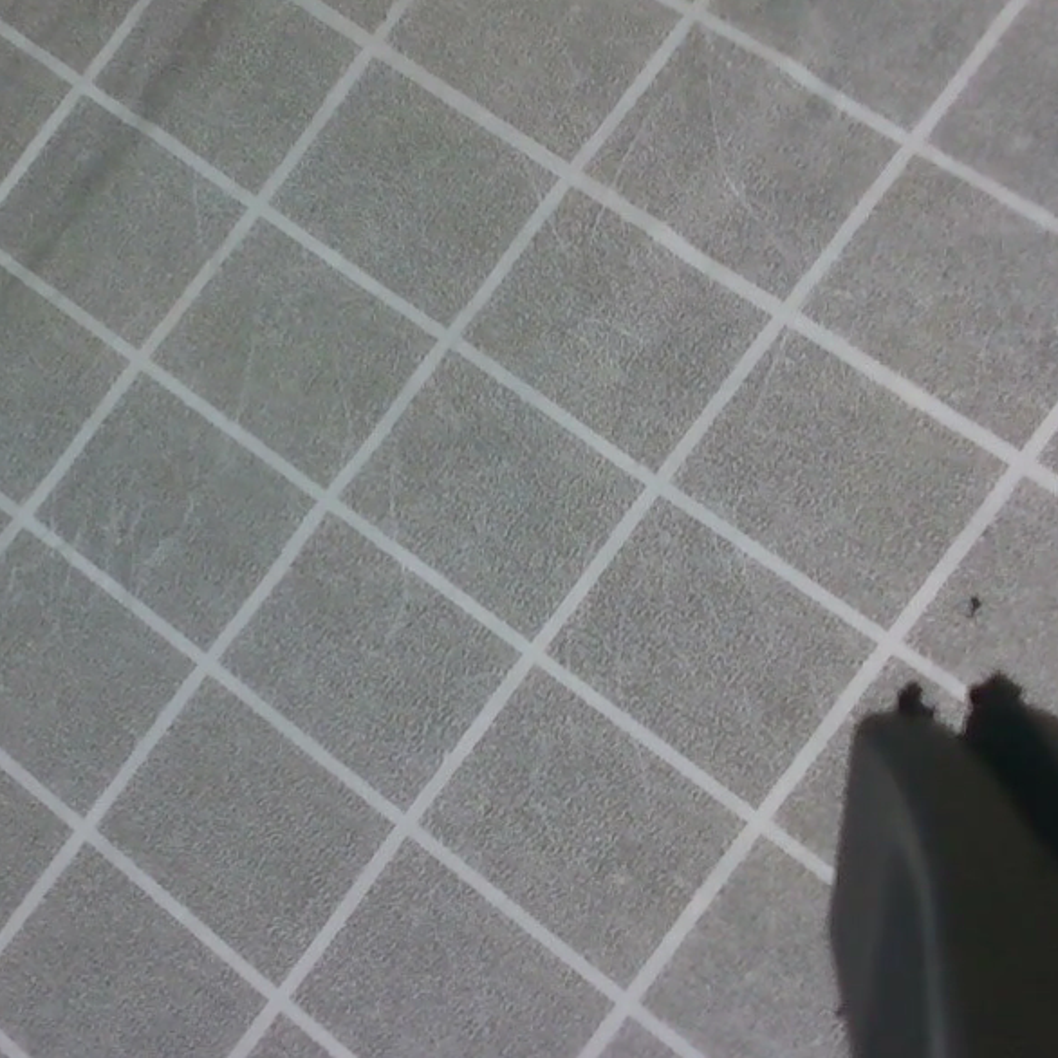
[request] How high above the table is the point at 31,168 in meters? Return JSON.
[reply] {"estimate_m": 0.000}
